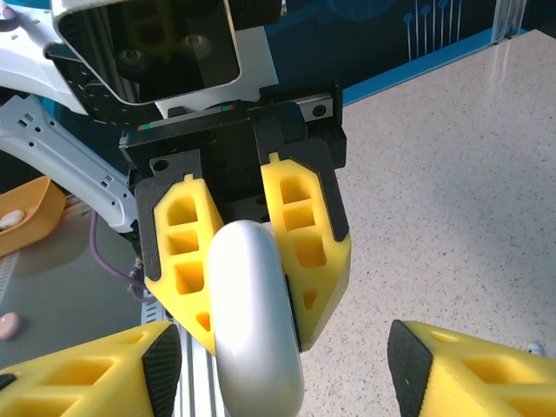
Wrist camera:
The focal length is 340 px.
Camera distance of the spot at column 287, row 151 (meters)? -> 0.124
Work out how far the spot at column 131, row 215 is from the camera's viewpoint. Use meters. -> 0.454
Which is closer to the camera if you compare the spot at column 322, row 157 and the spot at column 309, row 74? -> spot at column 322, row 157
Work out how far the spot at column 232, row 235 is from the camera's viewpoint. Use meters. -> 0.100
